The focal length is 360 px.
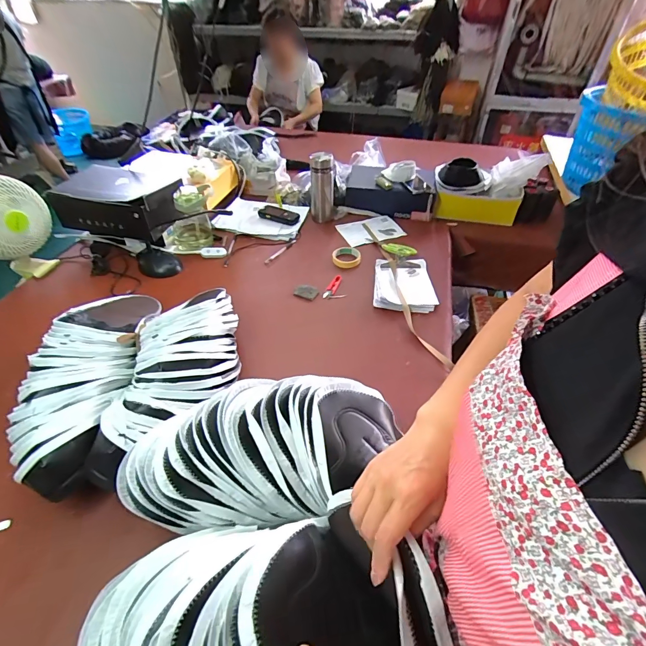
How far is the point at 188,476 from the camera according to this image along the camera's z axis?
1.667 feet

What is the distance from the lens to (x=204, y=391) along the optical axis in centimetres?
64.7

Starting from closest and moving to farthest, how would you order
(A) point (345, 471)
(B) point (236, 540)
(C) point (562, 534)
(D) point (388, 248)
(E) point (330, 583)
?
(C) point (562, 534) < (E) point (330, 583) < (B) point (236, 540) < (A) point (345, 471) < (D) point (388, 248)

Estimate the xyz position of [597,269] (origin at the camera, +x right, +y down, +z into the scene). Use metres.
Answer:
(0.179, -0.035, 0.234)

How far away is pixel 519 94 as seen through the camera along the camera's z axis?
6.772ft

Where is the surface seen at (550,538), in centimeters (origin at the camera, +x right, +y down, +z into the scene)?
(11.7, 11.1, 18.5)

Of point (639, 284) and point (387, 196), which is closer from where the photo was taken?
point (639, 284)

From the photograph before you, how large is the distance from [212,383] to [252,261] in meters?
0.530

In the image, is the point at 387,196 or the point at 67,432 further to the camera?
the point at 387,196

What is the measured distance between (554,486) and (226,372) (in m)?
0.599

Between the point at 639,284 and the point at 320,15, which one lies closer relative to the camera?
the point at 639,284

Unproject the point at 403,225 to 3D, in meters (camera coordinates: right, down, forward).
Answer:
(0.275, -0.332, 1.225)

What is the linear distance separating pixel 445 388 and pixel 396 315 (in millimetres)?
526

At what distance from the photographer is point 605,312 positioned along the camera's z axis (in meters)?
0.209

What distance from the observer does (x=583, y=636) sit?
0.543ft

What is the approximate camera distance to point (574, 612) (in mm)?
173

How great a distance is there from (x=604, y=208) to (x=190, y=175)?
46.99 inches

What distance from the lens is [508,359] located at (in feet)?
0.808

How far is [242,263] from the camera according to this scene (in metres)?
1.094

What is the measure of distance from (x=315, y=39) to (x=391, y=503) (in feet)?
9.031

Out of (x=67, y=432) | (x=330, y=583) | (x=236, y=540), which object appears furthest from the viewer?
(x=67, y=432)

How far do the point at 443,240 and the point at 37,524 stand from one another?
1180 mm

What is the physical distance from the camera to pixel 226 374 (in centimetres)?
69.9
